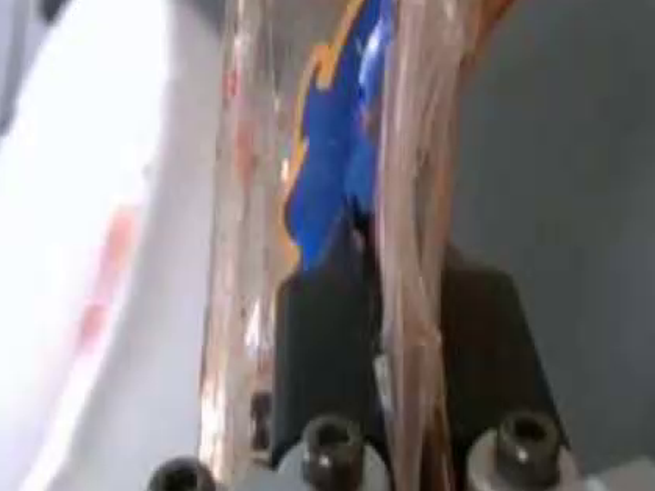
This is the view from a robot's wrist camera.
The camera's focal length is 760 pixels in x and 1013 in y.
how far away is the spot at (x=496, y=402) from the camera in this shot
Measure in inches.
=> 4.2
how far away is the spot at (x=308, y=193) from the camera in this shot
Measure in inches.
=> 5.6
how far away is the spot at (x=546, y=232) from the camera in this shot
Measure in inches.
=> 10.0
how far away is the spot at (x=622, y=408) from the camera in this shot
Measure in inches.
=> 8.5
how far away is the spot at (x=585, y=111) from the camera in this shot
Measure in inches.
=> 10.0
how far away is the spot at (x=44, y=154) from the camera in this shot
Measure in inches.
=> 17.0
